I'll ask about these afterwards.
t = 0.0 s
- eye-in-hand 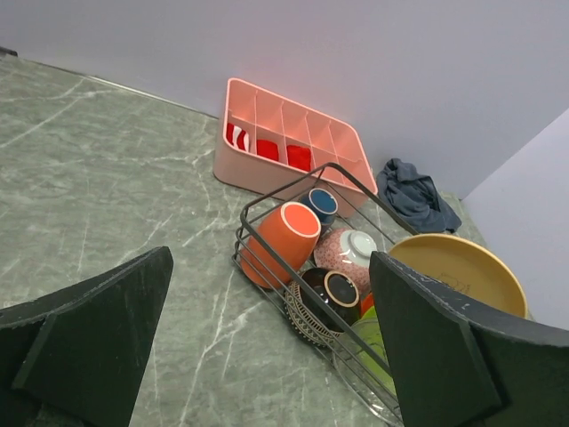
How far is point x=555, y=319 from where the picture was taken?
77.6 centimeters
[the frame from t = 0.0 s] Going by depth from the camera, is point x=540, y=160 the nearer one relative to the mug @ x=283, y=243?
nope
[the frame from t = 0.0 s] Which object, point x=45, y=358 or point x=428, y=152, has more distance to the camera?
point x=428, y=152
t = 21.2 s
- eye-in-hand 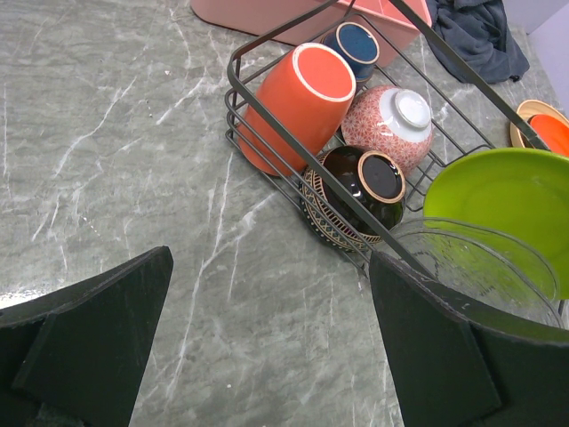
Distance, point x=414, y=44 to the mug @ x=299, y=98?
41.8 centimeters
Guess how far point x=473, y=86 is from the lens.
59.9 centimeters
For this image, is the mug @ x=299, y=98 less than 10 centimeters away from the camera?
nope
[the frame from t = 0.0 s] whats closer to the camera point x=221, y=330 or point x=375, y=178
point x=221, y=330
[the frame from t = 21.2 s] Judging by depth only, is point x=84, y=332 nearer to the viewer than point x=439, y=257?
yep
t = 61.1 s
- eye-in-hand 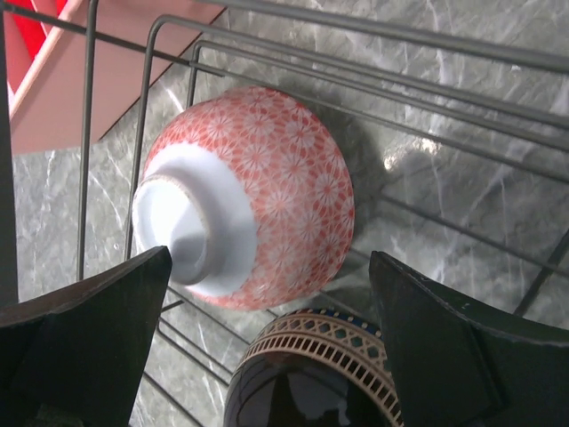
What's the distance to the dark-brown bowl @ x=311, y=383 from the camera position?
14.6 centimeters
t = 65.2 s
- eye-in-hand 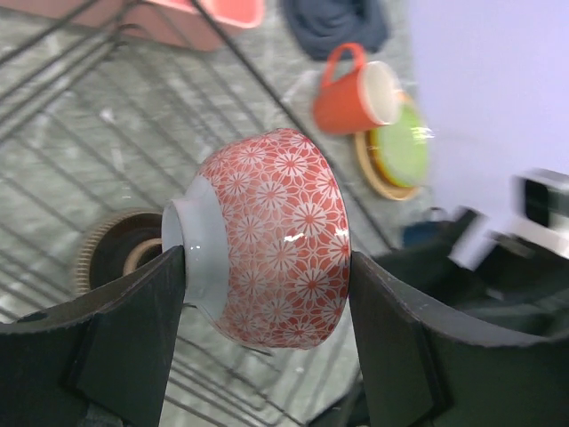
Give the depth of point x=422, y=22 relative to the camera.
70.9 centimeters
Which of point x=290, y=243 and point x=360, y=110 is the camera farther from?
point x=360, y=110
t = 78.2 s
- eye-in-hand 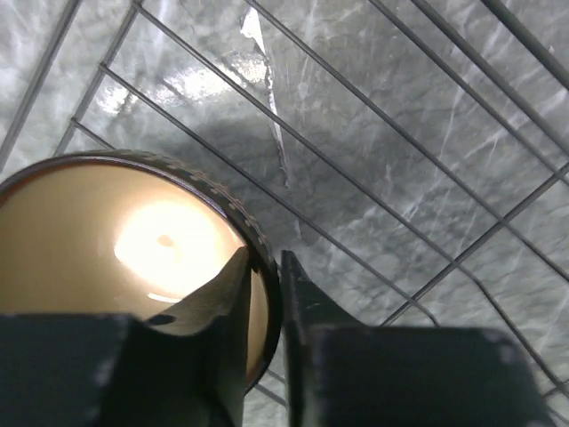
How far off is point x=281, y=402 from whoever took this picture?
25.1 centimeters
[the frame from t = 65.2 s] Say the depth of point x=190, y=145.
38.9 centimeters
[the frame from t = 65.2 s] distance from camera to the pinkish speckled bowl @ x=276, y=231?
13.0 centimeters
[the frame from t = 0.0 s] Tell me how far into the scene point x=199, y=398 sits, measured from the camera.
37.2 centimeters
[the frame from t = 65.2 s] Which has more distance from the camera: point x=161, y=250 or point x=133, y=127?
point x=133, y=127
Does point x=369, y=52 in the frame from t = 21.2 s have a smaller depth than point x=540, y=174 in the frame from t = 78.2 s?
nope
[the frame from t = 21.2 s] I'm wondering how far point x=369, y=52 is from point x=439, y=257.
20.7 centimeters
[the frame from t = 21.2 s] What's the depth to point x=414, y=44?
57.3 centimeters
